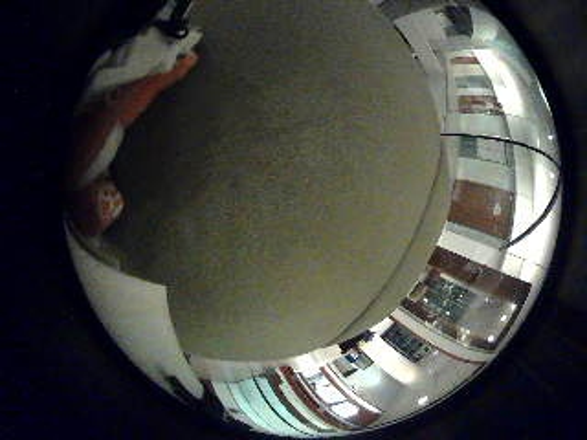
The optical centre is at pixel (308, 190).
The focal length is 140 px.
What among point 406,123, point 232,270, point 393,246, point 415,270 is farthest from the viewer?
point 415,270

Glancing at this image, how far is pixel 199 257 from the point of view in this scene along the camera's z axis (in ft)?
0.23

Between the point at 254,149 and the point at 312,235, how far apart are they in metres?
0.08

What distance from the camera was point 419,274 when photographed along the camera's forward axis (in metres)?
0.49

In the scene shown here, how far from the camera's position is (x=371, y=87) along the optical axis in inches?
4.51

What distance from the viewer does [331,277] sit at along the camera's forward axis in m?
0.14

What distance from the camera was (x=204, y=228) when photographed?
0.234 feet

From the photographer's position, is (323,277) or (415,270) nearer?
(323,277)

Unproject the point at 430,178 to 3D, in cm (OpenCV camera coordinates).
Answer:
(25.9, -1.6, 24.2)

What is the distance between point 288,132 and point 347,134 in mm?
52

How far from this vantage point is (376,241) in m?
0.17

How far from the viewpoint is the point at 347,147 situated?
4.45 inches

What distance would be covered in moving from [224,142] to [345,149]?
90 millimetres

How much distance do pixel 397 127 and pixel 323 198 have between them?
13.2 cm

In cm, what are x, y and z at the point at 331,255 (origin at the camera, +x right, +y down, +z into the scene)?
(2.0, 7.1, 13.1)

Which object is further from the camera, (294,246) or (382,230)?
(382,230)

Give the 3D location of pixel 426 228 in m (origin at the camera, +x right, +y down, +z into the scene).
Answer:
(0.325, 0.119, 0.308)

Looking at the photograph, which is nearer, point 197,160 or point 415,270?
point 197,160

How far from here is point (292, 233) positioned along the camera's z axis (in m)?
0.10

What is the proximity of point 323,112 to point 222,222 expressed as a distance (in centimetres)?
10.4

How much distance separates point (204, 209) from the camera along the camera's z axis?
70 millimetres

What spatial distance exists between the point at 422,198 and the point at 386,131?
199 mm

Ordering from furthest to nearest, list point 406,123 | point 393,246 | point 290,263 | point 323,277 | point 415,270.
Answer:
point 415,270 > point 393,246 > point 406,123 > point 323,277 > point 290,263
